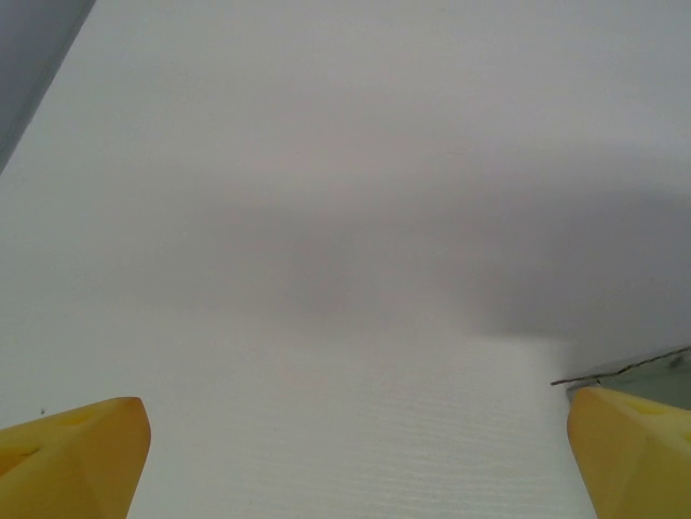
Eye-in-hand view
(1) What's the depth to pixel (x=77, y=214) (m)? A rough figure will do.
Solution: 0.31 metres
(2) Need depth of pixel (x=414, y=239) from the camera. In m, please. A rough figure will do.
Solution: 0.32 metres
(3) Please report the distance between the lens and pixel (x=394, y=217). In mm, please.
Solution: 324 millimetres
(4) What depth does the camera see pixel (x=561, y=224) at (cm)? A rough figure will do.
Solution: 33 centimetres
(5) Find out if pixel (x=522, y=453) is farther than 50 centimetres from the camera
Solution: no
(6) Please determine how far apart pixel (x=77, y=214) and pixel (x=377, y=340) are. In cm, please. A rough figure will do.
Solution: 24 centimetres
